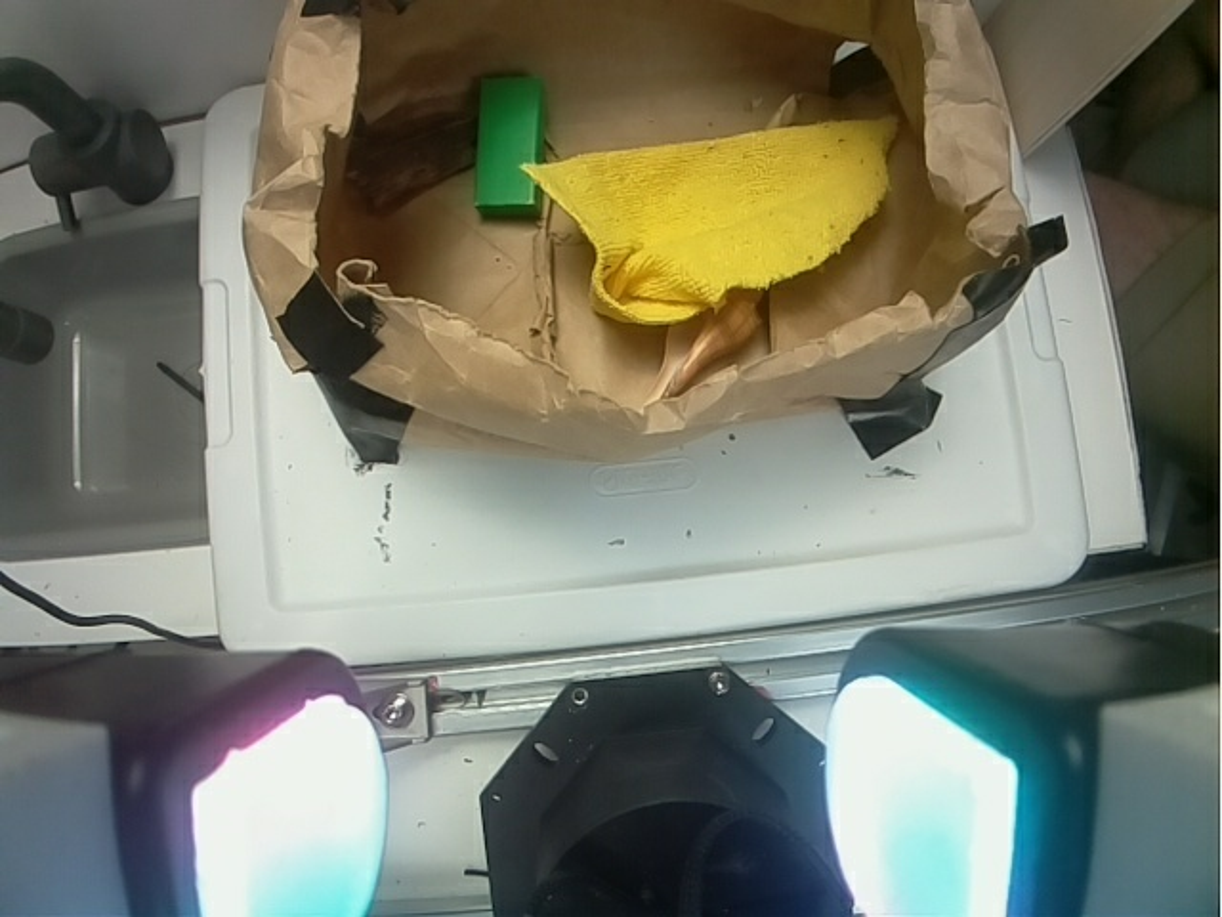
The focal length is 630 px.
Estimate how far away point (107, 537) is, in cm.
29.3
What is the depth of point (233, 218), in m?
0.301
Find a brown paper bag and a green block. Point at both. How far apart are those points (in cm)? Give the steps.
Brown paper bag: pixel (631, 67), depth ≈ 29.5 cm
Green block: pixel (510, 100), depth ≈ 28.3 cm
Offset in the image plane ≈ 6.1 cm
Depth offset = 29.5 − 28.3 = 1.2 cm
Straight-line distance = √(offset in the image plane² + depth offset²) = √(6.1² + 1.2²) = 6.2 cm
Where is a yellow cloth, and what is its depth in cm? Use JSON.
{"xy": [684, 220], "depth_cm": 28.7}
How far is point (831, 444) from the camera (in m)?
0.284
